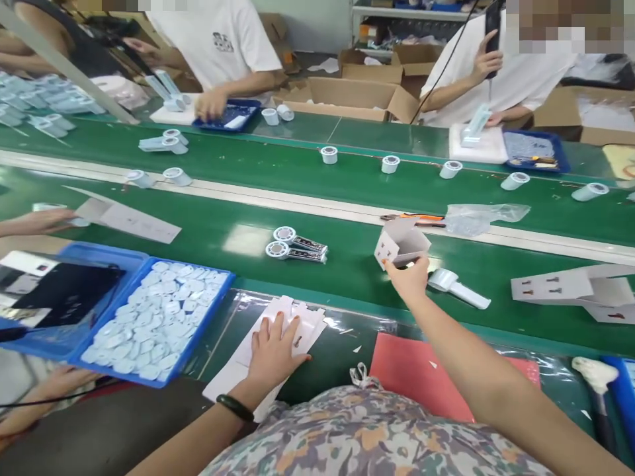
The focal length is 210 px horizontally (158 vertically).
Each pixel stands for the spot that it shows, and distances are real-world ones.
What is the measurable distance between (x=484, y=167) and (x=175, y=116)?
130.1cm

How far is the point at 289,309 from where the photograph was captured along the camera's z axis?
1.792 ft

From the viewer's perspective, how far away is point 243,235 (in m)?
0.77

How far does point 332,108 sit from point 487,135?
67.1 cm

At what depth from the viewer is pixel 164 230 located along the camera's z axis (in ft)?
2.26

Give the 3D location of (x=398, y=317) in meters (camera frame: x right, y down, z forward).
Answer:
(0.202, 0.262, 0.500)

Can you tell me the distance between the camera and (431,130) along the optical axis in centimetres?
90.2

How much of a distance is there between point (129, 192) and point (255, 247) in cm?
48.1

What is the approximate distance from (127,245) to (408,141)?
4.315 feet

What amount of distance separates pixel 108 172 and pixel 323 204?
0.76 metres

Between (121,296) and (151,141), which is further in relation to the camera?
(151,141)

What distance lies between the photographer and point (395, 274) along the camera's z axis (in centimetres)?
44.9

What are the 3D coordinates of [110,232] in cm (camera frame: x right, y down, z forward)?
(-69.7, -2.6, 83.3)

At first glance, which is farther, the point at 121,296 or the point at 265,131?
the point at 265,131

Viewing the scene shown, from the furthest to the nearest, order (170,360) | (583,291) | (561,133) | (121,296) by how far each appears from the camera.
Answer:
(561,133) > (121,296) > (170,360) > (583,291)

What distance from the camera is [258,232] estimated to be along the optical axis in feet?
2.56

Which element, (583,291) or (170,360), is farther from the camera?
(170,360)

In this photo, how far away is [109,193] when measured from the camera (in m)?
0.77

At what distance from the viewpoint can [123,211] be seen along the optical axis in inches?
23.07

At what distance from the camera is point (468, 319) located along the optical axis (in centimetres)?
49.0

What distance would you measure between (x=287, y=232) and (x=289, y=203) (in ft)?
0.53

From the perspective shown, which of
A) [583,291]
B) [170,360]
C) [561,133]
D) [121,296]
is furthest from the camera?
[561,133]

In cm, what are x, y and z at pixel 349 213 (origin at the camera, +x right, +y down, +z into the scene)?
(10.1, -10.1, 64.2)
